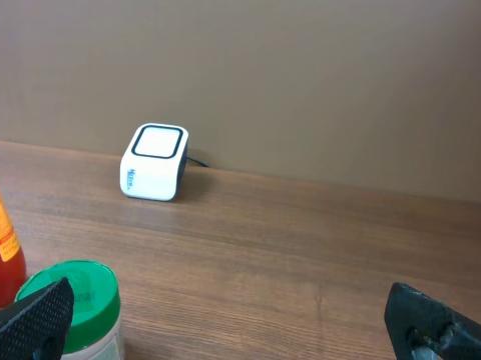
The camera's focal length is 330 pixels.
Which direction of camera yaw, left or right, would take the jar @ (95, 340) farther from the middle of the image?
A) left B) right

B) right

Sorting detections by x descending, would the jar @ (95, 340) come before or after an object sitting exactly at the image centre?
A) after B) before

A) after

